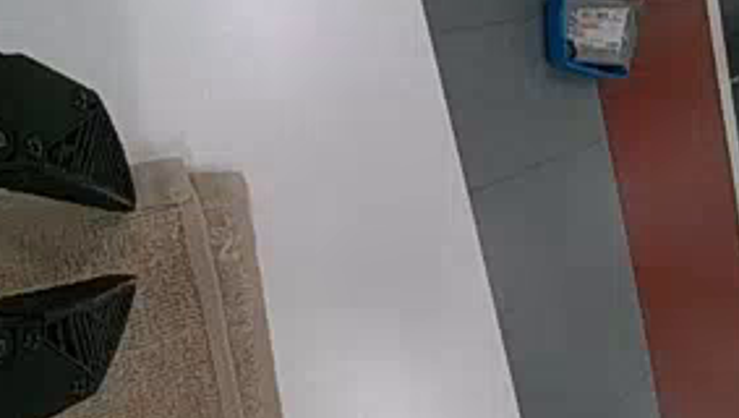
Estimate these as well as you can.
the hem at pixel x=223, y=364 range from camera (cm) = 23
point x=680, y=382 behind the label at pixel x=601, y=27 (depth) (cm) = 47
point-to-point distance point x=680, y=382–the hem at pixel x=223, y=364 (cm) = 235
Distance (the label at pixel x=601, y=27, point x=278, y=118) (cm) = 165
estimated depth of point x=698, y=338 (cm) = 225
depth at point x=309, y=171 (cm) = 27
